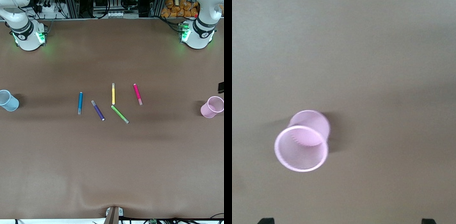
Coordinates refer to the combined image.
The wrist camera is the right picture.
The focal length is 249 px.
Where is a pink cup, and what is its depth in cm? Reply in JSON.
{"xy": [302, 151], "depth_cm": 50.9}
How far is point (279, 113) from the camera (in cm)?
50.8
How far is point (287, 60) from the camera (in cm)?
46.6
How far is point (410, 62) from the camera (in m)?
0.476
